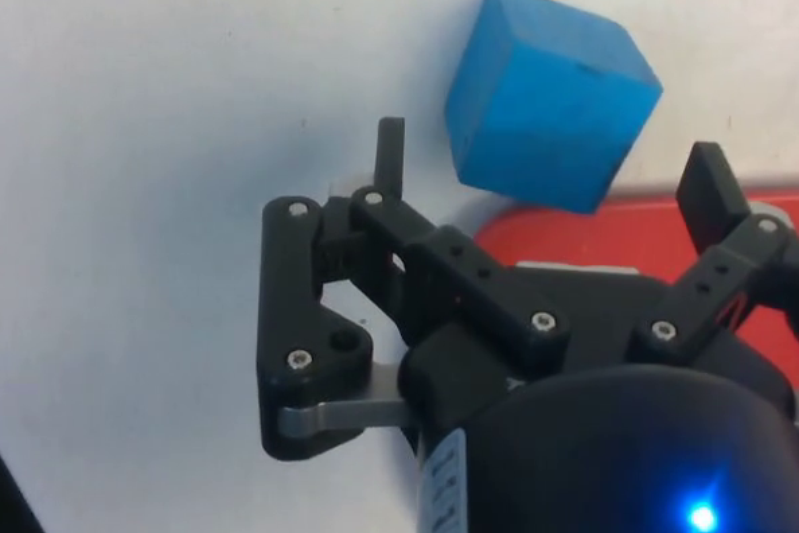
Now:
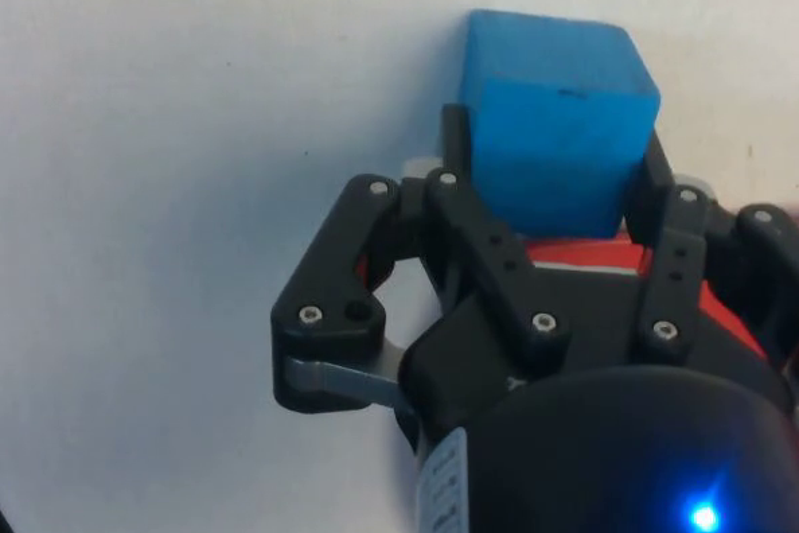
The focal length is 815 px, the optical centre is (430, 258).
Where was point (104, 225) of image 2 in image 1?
[111, 190]
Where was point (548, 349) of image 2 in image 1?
moved
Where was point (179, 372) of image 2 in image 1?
[183, 335]
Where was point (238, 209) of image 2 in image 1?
[239, 175]
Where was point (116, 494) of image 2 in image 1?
[122, 455]
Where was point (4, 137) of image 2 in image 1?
[16, 104]
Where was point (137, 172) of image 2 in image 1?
[143, 139]
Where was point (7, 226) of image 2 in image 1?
[19, 190]
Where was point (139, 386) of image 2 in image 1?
[144, 349]
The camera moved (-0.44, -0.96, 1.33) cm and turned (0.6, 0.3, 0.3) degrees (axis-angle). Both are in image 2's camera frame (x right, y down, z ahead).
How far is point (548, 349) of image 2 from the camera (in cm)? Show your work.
Same point in image 1: it moved, so can't triangulate
Depth by eye ≈ 13.5 cm
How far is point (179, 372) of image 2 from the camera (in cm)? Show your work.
Same point in image 1: (183, 335)
Lens distortion: small
With the camera's turn undone = (183, 335) rotated by (-0.6, -0.3, -0.3) degrees = (179, 345)
Parallax in y = 345 - 372 = -27 px
Pixels from centre = 345 - 258 = 87 px
Depth = (focal length × move down - pixels from centre × move ahead) / parallax = (815 × (-0.96) - 87 × 1.33) / (-27) = (-782.4 - 115.71) / (-27) = -898.11 / (-27) = 33.3 cm
